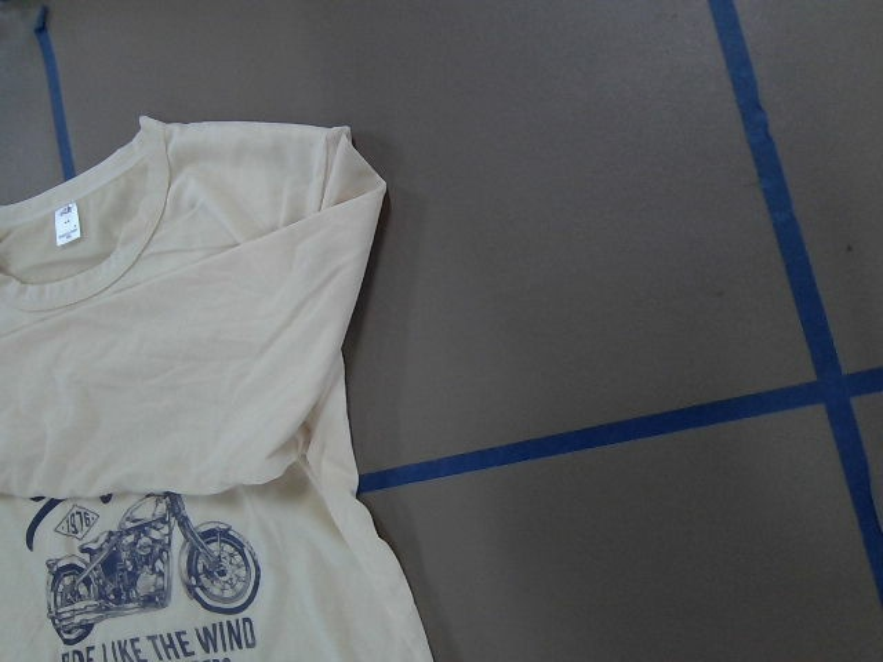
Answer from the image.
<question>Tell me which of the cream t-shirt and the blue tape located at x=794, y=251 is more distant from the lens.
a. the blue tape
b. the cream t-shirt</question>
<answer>b</answer>
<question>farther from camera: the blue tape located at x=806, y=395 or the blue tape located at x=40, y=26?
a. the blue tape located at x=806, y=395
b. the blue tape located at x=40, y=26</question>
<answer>b</answer>
